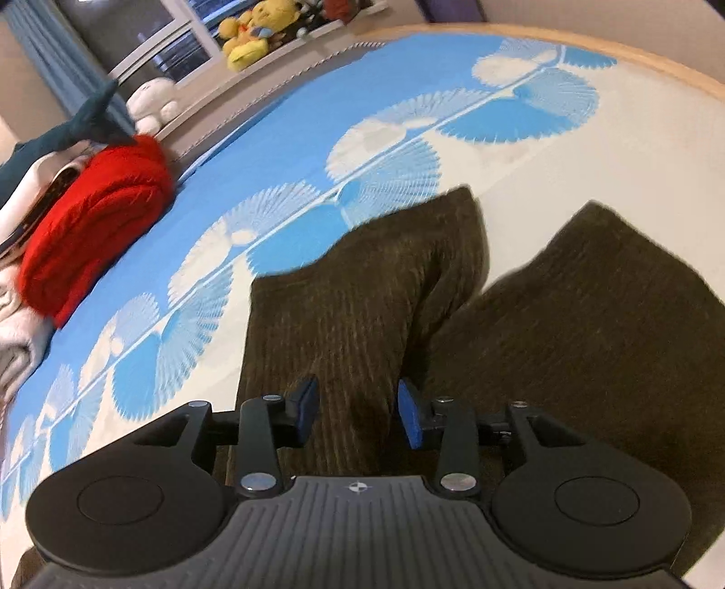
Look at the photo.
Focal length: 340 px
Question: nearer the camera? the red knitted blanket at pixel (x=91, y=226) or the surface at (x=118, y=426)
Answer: the surface at (x=118, y=426)

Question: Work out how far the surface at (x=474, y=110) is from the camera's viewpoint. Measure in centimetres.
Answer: 39.4 centimetres

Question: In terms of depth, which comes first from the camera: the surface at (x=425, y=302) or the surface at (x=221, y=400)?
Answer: the surface at (x=425, y=302)

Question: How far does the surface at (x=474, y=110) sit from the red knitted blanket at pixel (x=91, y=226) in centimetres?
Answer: 86.2 centimetres

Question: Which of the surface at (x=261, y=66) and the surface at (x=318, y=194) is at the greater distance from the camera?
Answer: the surface at (x=261, y=66)

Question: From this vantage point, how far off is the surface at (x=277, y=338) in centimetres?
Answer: 25.0 centimetres

